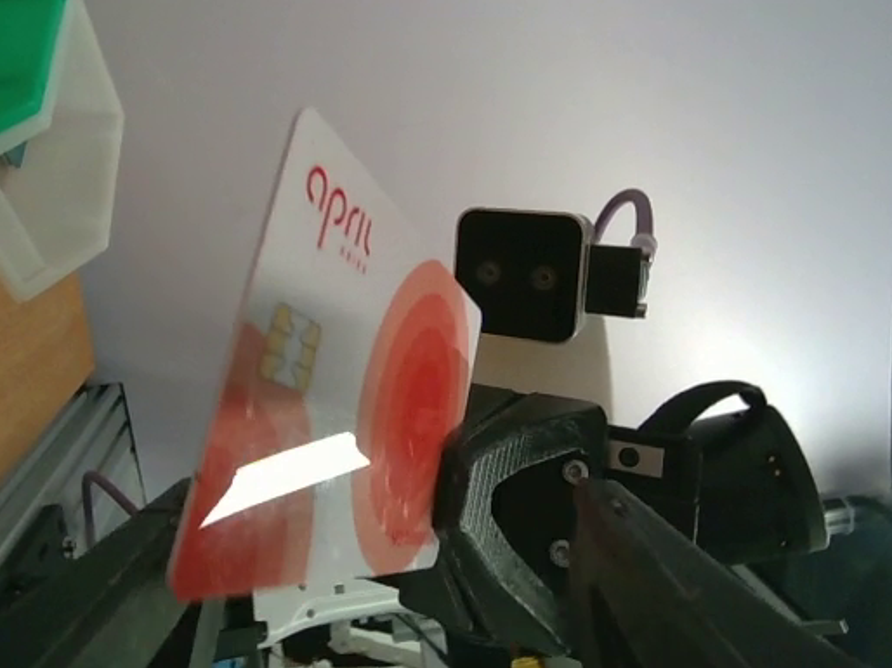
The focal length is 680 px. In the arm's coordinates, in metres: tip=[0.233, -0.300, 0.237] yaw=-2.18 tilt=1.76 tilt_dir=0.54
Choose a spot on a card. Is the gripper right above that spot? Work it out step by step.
Card: at (342, 398)
Spot straight below the gripper: (357, 524)
Offset right in the image ≈ -0.011 m
Offset up in the image ≈ -0.015 m (measured in the arm's xy plane; from this camera angle, the point appears above the landing spot)
Image right, in the arm's axes = (cos(yaw), sin(yaw)) = (cos(-2.18), sin(-2.18)) = (-0.572, -0.820)
Image up, in the arm's axes = (-sin(yaw), cos(yaw)) = (0.820, -0.572)
Move = offset right × image right + offset up × image up = -0.011 × (-0.572, -0.820) + (-0.015) × (0.820, -0.572) = (-0.006, 0.018) m
Target = tip + move = (0.233, -0.300) + (-0.006, 0.018) = (0.227, -0.282) m
Distance to move = √((-0.006)² + 0.018²) = 0.019 m
Lined up (within 0.02 m)? 0.019 < 0.02, so yes
